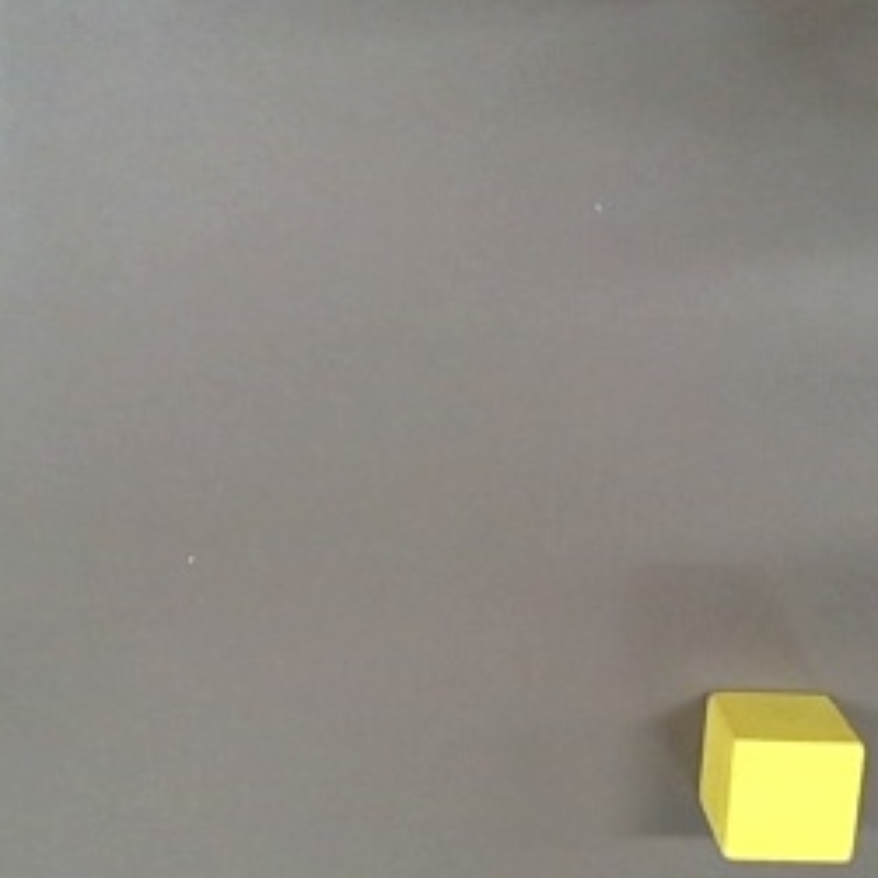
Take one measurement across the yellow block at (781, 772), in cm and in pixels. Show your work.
Real size: about 6.4 cm
Edges: (781, 694), (781, 858)
Apparent size = 858 - 694 = 164 px
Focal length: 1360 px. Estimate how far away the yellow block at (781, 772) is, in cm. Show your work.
Depth = focal length * real size / apparent size = 1360 * 6.4 / 164 = 53.1 cm
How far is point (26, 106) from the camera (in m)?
0.507
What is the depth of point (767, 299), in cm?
51.6
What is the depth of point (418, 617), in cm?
54.6
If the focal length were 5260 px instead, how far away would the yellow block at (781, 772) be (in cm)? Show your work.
Depth = focal length * real size / apparent size = 5260 * 6.4 / 164 = 205.3 cm
